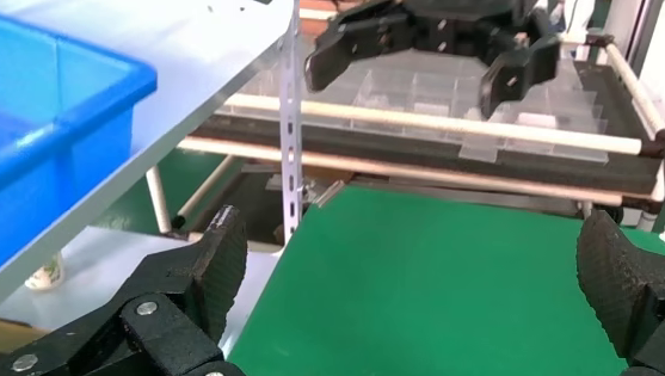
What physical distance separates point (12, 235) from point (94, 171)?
2.70 inches

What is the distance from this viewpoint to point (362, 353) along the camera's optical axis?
0.565 m

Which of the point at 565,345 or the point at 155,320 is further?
the point at 565,345

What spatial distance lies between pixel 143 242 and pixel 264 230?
1.771ft

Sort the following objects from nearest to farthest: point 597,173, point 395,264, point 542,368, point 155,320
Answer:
point 155,320
point 542,368
point 395,264
point 597,173

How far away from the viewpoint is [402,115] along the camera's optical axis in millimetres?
981

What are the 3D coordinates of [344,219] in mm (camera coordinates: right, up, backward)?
(20, -46, -771)

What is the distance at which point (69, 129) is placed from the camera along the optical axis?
306mm

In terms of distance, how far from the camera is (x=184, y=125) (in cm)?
45.6

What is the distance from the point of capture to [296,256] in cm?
70.1

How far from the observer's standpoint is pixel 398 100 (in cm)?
112.0

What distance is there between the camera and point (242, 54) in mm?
591

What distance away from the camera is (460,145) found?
1019mm

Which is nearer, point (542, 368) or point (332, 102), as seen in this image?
point (542, 368)

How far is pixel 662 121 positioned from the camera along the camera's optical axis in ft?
3.169

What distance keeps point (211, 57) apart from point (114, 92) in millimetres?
246

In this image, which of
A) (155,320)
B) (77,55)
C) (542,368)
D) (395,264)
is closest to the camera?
(155,320)

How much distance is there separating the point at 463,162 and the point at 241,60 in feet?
1.790

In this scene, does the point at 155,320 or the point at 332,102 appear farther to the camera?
the point at 332,102

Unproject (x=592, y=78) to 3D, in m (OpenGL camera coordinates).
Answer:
(0.651, 0.276, -1.241)

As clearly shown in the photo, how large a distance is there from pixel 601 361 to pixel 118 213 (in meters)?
1.711

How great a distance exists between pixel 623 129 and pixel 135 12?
0.913m

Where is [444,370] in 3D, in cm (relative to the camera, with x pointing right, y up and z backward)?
(12.0, -19.5, -54.1)
